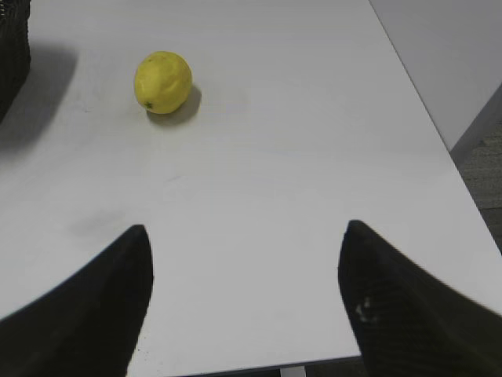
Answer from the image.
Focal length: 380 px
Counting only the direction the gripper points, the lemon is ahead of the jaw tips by 0.30 m.
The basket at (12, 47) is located 0.40 m from the end effector's fingertips.
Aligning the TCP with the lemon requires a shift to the left.
